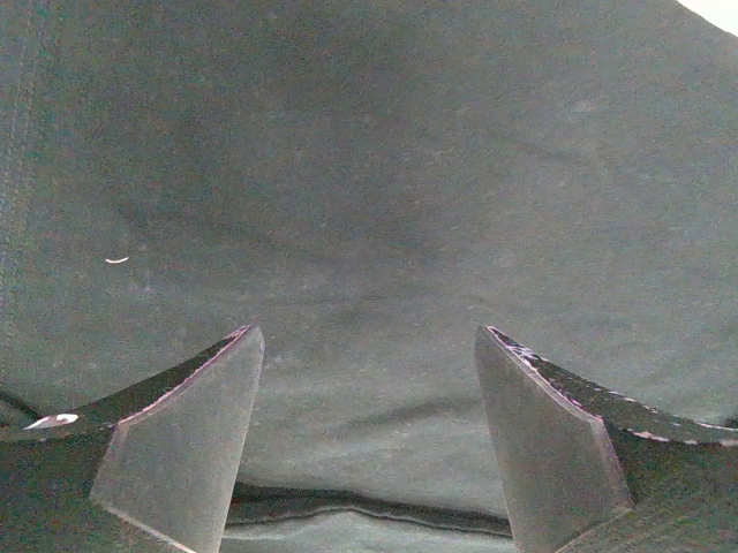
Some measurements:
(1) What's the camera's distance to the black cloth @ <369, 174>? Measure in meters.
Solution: around 0.151 m
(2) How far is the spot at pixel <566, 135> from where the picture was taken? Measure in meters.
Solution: around 0.155 m
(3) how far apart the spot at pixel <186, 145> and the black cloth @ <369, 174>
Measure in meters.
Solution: around 0.057 m
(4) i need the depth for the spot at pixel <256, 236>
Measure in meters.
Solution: around 0.155 m
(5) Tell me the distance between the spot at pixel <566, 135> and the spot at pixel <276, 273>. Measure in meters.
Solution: around 0.111 m
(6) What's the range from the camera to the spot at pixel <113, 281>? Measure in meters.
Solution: around 0.155 m
